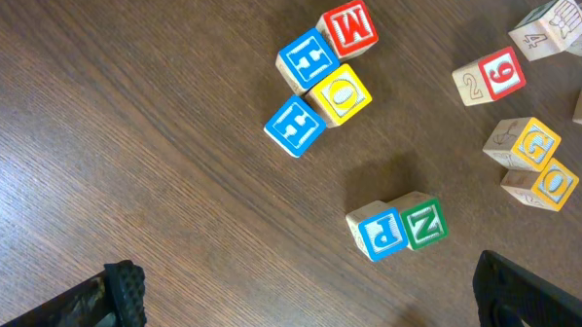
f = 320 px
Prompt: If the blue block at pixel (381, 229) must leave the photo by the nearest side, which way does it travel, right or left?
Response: Right.

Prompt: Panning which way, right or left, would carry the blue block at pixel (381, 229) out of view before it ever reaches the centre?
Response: Left.

